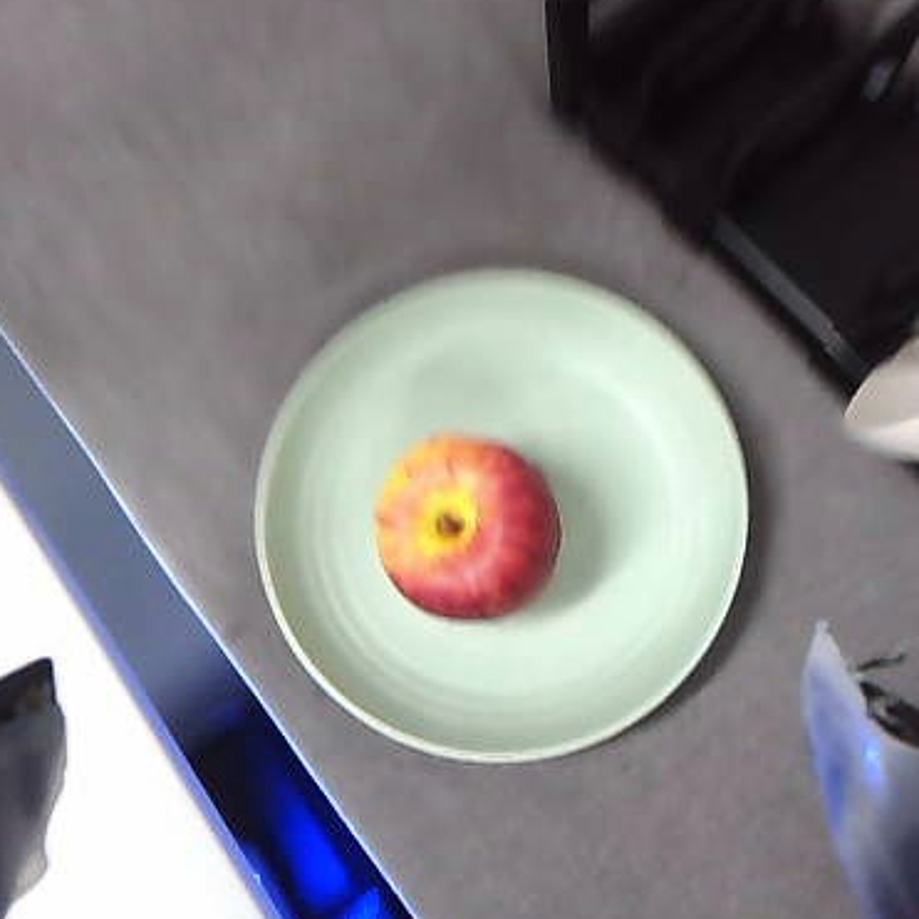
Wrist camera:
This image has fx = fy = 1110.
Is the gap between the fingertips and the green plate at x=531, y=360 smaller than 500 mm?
yes
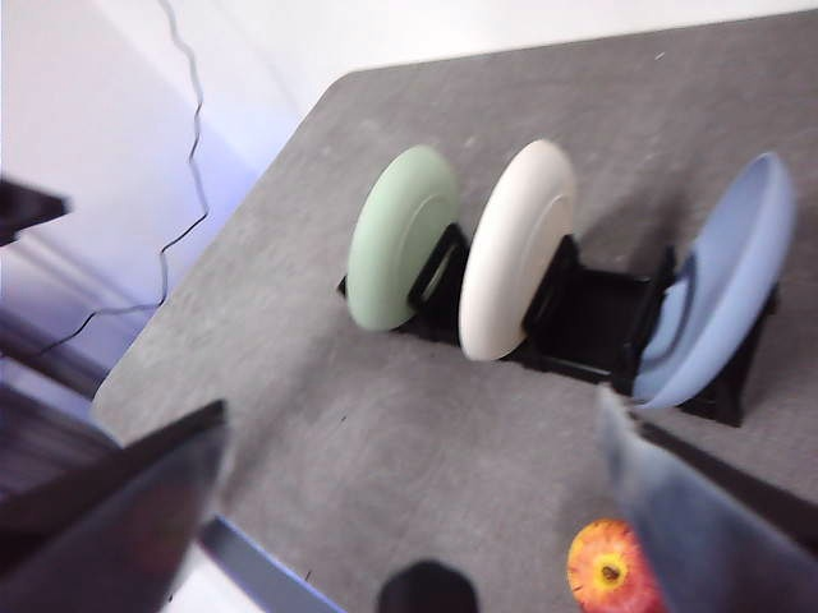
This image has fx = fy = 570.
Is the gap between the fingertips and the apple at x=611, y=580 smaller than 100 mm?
yes
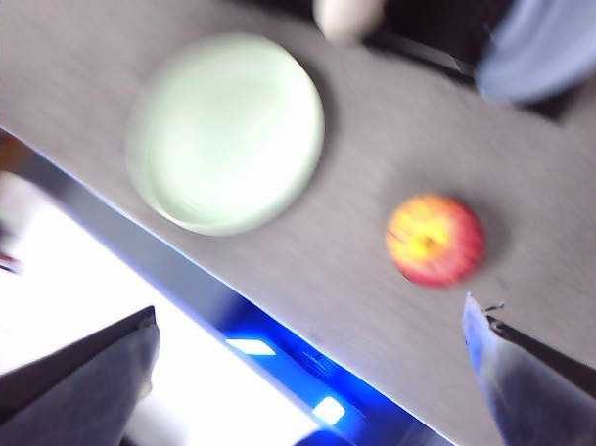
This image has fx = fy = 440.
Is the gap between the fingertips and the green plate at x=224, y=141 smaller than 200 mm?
no
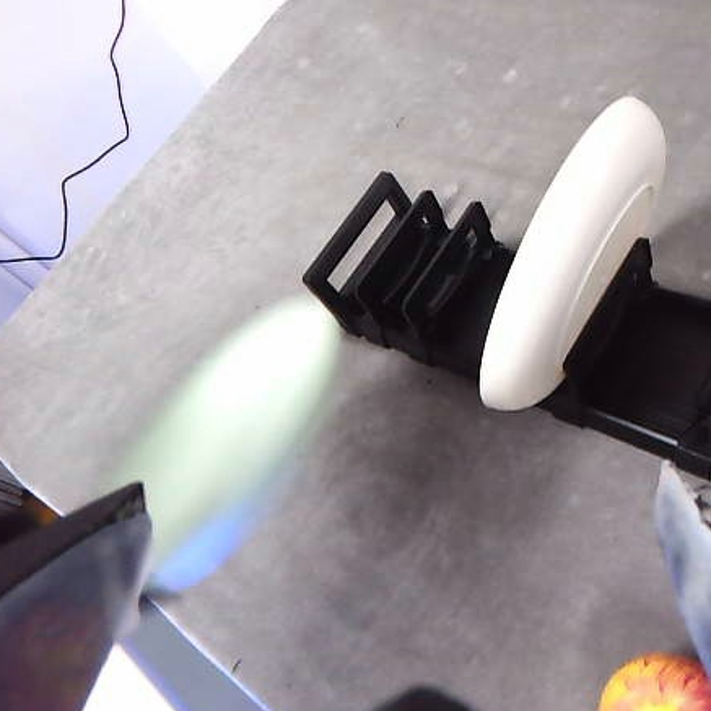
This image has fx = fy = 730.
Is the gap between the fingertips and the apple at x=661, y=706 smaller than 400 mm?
yes
